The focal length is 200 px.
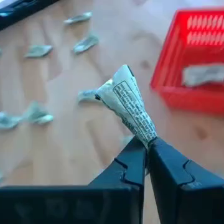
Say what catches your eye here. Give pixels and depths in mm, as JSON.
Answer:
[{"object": "Stevia sachet", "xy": [129, 103], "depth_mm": 99}]

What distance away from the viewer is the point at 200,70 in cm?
27.6

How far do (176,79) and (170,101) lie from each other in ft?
0.192

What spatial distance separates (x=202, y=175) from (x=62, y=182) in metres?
0.233

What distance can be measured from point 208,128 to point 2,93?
0.371m

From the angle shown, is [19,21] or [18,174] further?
[19,21]

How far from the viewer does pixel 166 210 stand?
0.244ft

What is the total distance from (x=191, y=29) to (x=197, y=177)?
0.962ft

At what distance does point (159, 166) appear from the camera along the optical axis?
8.1cm

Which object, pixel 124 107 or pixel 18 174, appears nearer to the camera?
pixel 124 107

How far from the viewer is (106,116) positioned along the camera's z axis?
299 mm

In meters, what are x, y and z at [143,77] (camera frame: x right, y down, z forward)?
(0.050, -0.055, 0.316)

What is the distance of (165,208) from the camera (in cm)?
7.5

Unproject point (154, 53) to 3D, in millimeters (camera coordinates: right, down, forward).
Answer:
(72, -98, 335)

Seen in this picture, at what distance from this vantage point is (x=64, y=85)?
1.196 ft

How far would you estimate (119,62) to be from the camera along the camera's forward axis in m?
0.351

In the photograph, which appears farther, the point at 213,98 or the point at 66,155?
the point at 66,155

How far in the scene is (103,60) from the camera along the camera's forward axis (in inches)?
14.47
